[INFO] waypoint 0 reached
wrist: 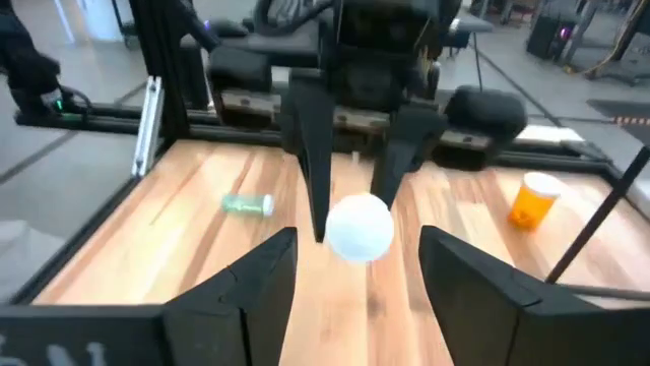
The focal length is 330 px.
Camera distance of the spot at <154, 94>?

50.1 centimetres

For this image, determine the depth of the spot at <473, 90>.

18.8 centimetres

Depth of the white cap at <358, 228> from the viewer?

12.2 centimetres

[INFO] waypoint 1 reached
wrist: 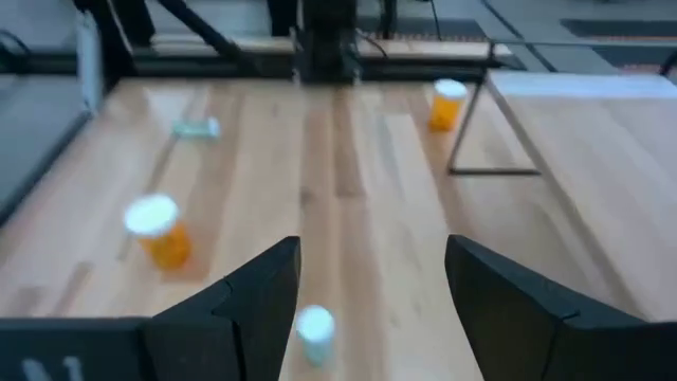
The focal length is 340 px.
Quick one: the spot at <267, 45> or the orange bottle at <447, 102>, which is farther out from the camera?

the spot at <267, 45>

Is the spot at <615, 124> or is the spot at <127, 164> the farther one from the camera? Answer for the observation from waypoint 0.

the spot at <615, 124>

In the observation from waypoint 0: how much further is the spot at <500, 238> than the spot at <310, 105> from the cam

24.0 centimetres

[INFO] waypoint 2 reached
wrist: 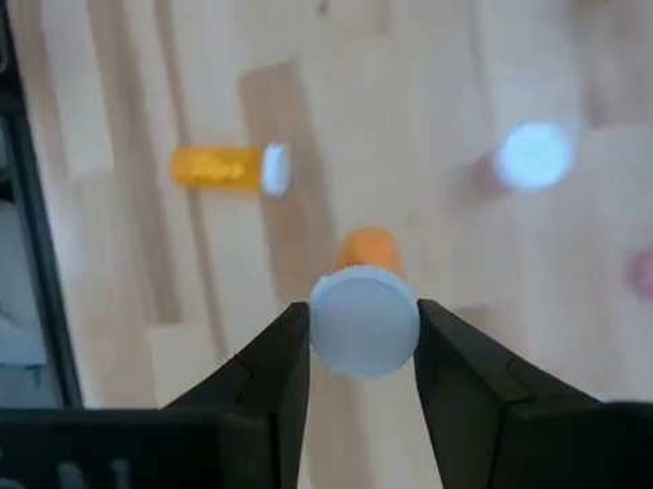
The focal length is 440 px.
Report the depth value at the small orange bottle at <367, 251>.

14.7 centimetres

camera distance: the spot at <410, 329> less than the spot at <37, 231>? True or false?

true

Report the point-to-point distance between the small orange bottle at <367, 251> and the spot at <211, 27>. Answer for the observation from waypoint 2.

18.4 centimetres

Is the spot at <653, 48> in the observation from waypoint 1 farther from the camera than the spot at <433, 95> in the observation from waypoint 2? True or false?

true

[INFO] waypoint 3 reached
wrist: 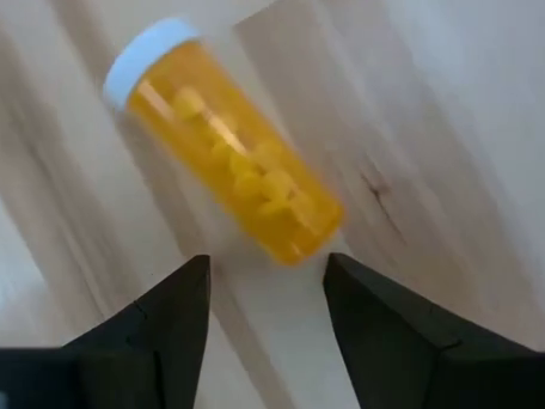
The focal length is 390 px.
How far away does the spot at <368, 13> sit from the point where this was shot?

10.3 centimetres

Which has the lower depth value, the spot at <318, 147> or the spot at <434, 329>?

the spot at <434, 329>

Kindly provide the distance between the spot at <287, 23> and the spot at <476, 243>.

7.8 centimetres

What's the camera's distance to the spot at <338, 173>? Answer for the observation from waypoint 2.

24.6 centimetres

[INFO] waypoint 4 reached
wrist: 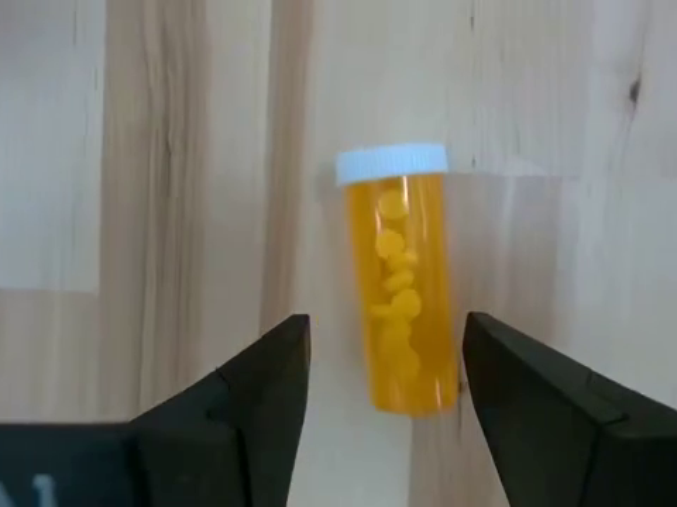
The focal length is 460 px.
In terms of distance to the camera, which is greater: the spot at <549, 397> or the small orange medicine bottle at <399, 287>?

the small orange medicine bottle at <399, 287>

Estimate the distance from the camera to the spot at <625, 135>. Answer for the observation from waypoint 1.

29.3 centimetres

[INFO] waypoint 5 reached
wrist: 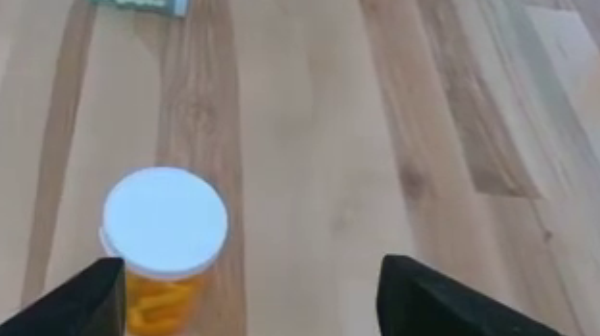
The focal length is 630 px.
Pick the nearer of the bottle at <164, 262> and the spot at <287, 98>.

the bottle at <164, 262>

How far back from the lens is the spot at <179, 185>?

22.9 centimetres

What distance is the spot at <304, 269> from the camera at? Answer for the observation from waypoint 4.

12.2 centimetres

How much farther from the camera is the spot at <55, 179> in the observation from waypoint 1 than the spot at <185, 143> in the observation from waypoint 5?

9.7 centimetres

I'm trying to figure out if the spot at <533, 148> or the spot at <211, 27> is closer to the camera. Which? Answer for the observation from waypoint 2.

the spot at <533, 148>

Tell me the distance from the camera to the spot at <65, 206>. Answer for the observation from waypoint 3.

10.8 centimetres

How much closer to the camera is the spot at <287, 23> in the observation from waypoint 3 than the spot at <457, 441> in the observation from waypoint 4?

2.3 centimetres

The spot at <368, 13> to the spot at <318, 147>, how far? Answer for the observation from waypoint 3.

3.7 centimetres

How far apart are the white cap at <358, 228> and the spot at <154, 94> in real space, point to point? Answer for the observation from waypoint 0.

49.6 centimetres

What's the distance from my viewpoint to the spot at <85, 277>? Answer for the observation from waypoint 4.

12.2 centimetres

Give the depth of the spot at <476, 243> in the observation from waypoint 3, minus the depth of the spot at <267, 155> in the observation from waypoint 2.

-12.0 centimetres

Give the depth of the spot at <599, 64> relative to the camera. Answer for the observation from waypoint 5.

47.2 centimetres

